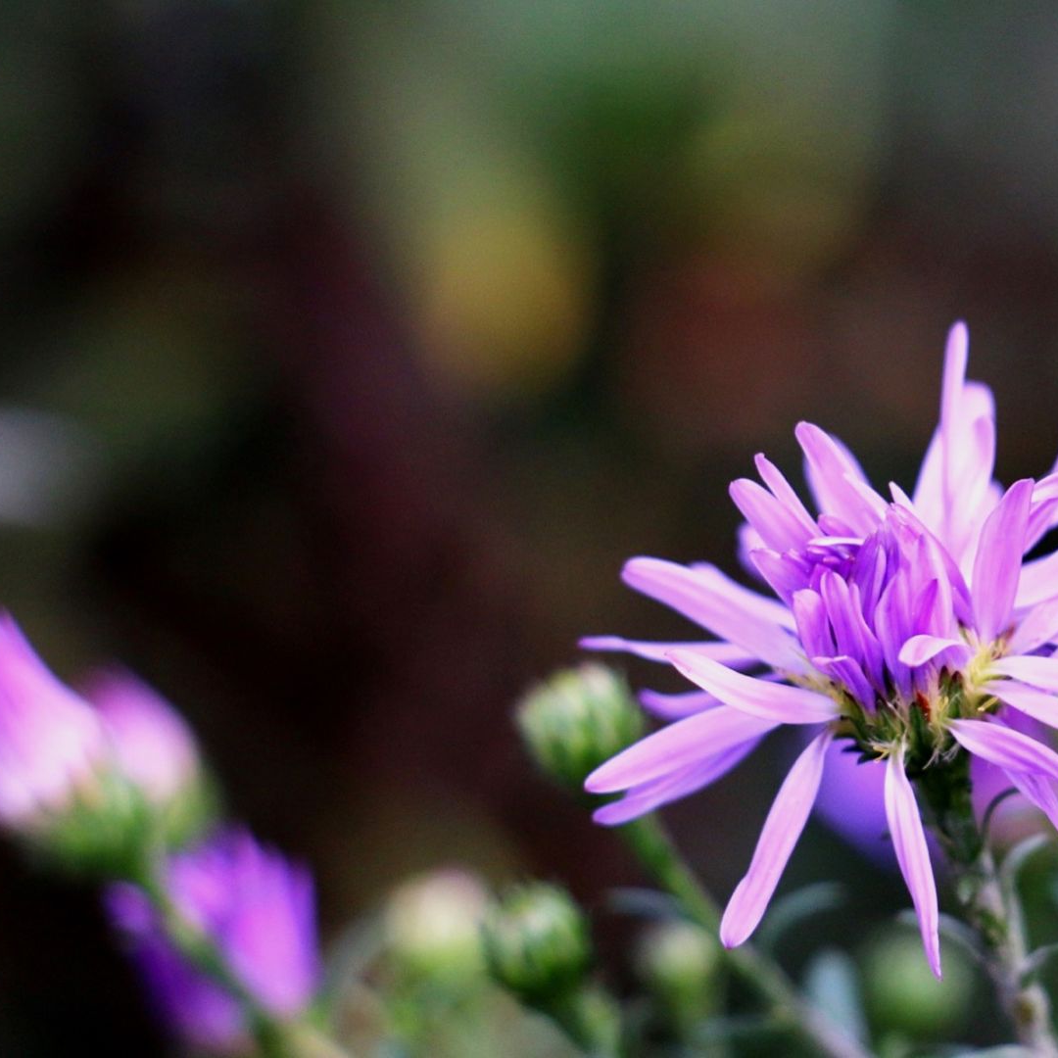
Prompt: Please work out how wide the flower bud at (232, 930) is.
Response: Around 1.1 centimeters.

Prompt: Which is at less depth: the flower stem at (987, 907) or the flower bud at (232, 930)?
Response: The flower stem.

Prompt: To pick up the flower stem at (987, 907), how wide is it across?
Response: Around 0.2 centimeters.

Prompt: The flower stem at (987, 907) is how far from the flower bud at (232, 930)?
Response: Around 5.5 centimeters.

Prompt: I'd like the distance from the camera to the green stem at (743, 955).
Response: Around 10.7 centimeters.

